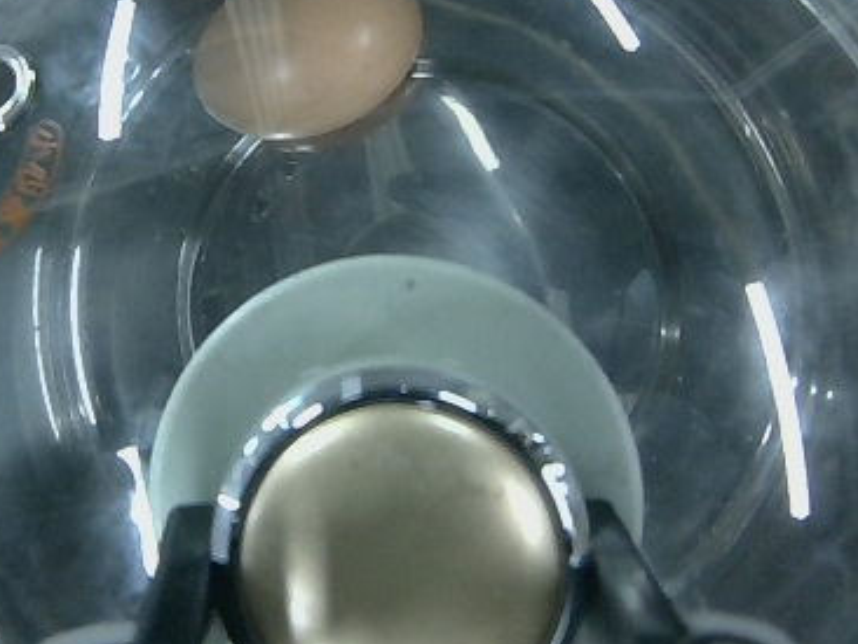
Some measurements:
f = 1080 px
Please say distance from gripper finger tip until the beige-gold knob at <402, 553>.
roughly 1.0 inches
